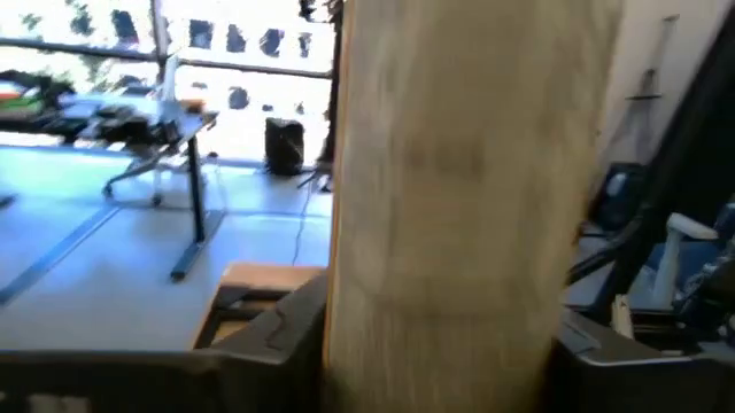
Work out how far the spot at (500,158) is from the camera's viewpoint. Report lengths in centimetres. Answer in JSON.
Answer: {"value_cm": 5.6}
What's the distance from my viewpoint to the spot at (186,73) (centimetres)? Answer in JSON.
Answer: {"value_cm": 302.9}
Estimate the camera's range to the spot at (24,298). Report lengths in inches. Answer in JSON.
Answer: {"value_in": 66.3}
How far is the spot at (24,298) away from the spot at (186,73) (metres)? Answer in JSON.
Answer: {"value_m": 2.037}
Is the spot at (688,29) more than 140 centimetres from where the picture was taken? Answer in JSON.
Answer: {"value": true}
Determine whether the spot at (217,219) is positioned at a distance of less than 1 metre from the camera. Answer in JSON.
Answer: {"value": false}
